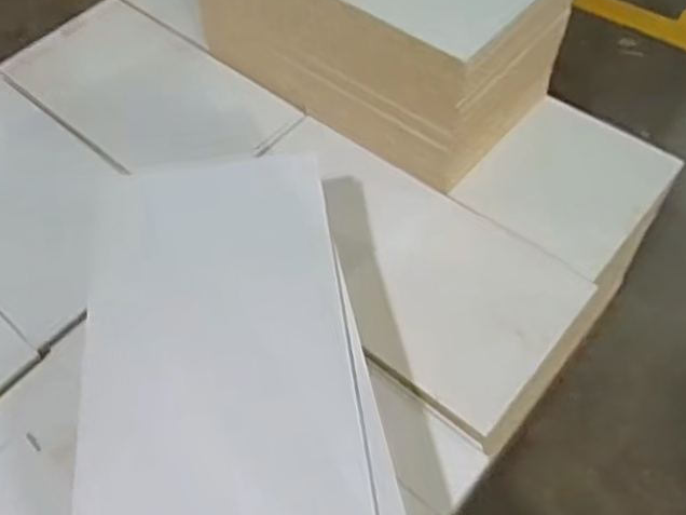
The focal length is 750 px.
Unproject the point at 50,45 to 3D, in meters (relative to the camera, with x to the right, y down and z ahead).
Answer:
(-0.573, -0.413, 1.394)

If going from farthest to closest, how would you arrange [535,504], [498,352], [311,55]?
[535,504] > [311,55] > [498,352]

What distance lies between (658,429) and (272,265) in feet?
3.245

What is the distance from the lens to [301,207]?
0.939 m

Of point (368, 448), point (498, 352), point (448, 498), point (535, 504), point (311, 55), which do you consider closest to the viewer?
point (368, 448)

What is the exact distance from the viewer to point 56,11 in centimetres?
236.3

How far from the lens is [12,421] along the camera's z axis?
1.020 metres

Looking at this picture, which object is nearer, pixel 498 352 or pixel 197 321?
pixel 197 321

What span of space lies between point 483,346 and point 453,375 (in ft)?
0.229

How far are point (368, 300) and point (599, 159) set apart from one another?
46.3cm

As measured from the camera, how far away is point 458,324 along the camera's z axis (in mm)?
1109

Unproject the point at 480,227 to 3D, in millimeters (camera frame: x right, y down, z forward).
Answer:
(214, -50, 1192)

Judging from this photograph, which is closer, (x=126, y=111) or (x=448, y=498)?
(x=448, y=498)

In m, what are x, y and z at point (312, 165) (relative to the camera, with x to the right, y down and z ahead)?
(-0.043, -0.123, 0.982)

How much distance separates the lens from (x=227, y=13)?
1264mm

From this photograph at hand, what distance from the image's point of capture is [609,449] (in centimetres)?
149.7

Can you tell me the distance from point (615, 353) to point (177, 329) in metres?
1.024

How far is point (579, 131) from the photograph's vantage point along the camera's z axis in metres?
1.257

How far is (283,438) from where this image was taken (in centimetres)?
80.1

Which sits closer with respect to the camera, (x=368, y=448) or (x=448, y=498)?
(x=368, y=448)

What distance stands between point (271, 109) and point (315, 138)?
4.31 inches

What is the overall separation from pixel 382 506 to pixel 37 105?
3.196 ft

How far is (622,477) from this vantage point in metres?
1.479
